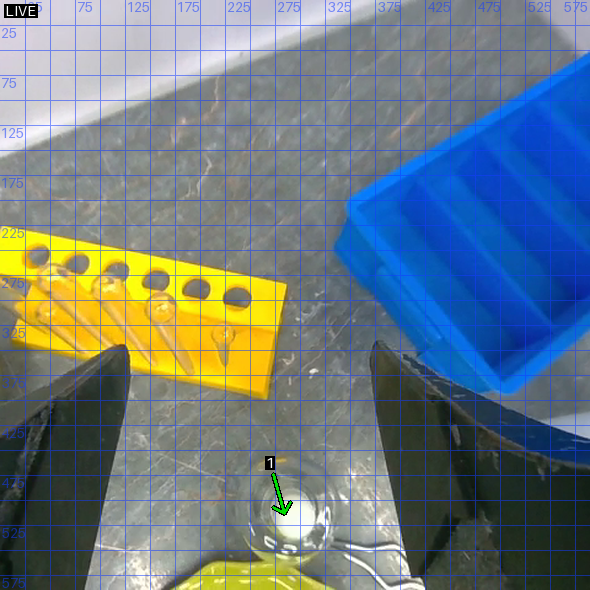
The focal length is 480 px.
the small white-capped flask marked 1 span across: 7.8 cm
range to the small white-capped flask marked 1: 30.3 cm
